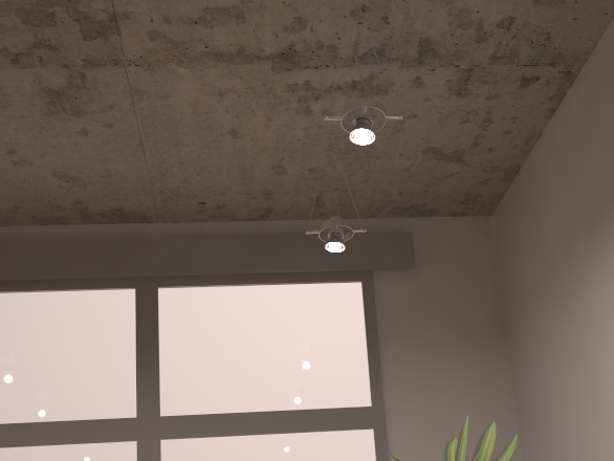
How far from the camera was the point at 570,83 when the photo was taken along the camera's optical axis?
3.39 m

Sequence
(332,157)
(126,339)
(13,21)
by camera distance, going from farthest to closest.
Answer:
(126,339) > (332,157) > (13,21)

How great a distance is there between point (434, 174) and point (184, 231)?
46.0 inches

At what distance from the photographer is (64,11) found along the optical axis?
2.88 meters

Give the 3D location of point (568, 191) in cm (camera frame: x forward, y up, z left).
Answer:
(343, 14, -97)

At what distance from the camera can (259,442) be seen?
3.92 metres

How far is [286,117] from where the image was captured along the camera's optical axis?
3506 mm

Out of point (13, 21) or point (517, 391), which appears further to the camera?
point (517, 391)

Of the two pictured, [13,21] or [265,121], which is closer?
[13,21]

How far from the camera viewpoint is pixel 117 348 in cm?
405

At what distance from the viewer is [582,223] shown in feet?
10.8

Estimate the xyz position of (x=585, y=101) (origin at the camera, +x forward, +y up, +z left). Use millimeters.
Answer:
(3272, 449, -974)

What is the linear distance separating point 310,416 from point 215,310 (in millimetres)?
642

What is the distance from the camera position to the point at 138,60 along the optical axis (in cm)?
313

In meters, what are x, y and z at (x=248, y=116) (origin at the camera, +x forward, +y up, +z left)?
(3.49, 0.41, 0.21)

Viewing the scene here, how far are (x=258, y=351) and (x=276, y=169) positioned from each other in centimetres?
82

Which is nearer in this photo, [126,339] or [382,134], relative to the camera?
[382,134]

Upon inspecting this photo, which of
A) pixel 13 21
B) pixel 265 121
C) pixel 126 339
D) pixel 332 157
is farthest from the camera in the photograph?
pixel 126 339

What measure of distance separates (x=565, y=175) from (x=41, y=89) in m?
1.89

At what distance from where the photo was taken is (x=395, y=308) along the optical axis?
4216 millimetres

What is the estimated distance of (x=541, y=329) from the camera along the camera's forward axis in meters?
3.72

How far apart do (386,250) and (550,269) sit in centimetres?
89

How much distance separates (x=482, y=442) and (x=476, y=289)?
1909mm
